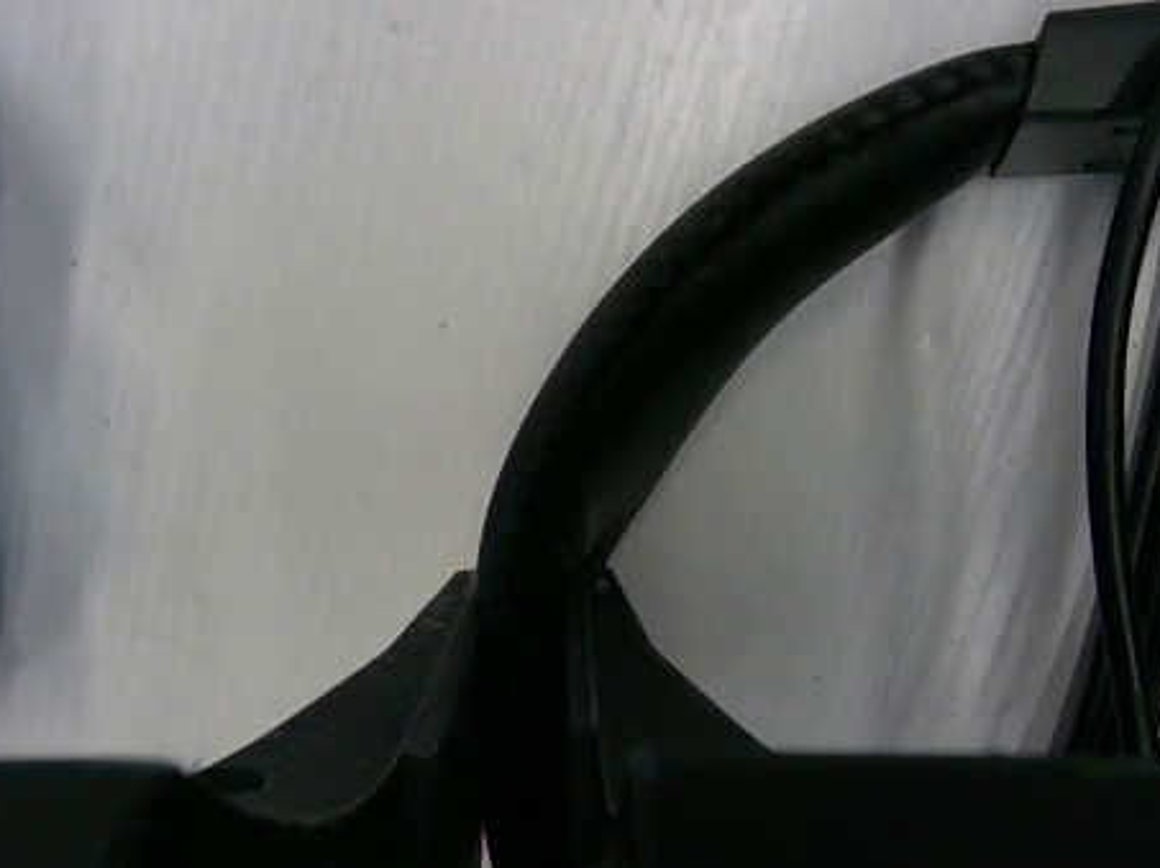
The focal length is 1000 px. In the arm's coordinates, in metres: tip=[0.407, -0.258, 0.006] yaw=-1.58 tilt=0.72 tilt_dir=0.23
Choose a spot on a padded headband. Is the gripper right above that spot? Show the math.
Padded headband: pixel (843, 183)
Going straight down, the gripper lands at: (534, 586)
Error right in the picture ≈ 0.041 m
Error up in the picture ≈ 0.056 m
Picture right, in the arm's axes = (cos(yaw), sin(yaw)) = (cos(-1.58), sin(-1.58)) = (-0.009, -1.000)
Picture up, in the arm's axes = (-sin(yaw), cos(yaw)) = (1.000, -0.009)
Move = error right × picture right + error up × picture up = 0.041 × (-0.009, -1.000) + 0.056 × (1.000, -0.009) = (0.056, -0.042) m
Target = tip + move = (0.407, -0.258) + (0.056, -0.042) = (0.463, -0.300) m
Distance to move = √(0.056² + (-0.042)²) = 0.070 m
Lined up (within 0.02 m)? 0.070 ≥ 0.02, so no
